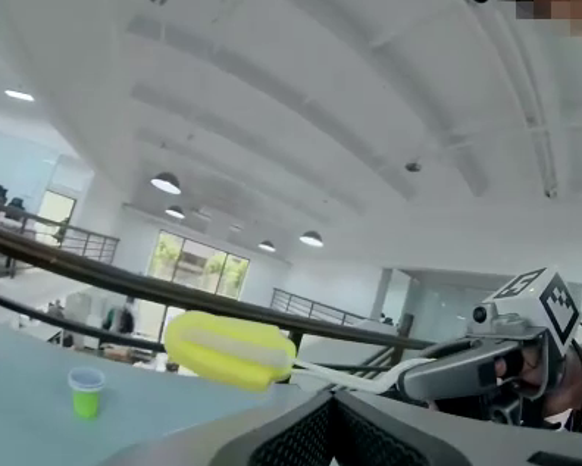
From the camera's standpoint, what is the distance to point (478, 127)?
7.006 ft

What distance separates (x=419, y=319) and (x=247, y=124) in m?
5.544

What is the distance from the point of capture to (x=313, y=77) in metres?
2.746

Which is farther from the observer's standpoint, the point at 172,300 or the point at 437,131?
the point at 437,131

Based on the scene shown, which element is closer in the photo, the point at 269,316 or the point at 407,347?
the point at 269,316

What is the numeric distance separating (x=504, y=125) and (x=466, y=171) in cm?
99.2

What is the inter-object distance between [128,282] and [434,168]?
4.041 meters

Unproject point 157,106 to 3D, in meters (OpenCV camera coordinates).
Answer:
(-2.426, -2.353, 3.723)

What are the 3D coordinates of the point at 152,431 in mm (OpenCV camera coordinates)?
(-319, 392, 324)

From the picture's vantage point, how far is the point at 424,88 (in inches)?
85.16

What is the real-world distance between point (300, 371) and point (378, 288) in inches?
181.20

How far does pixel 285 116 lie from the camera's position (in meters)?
3.525

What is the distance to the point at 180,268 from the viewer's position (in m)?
6.204

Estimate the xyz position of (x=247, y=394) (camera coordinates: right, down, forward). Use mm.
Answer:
(-165, 529, 621)

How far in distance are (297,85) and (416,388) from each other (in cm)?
361.6

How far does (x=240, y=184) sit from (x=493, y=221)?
5.256 meters

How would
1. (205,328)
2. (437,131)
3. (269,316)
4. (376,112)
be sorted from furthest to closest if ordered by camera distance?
(376,112), (437,131), (269,316), (205,328)

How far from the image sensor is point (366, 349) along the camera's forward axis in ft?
9.761

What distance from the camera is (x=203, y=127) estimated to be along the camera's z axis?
3954 mm

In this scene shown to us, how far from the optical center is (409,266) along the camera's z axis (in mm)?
3759

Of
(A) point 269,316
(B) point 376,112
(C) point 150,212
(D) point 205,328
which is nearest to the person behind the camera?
(D) point 205,328

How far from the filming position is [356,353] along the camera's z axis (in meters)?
2.865

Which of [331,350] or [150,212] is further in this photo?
[150,212]
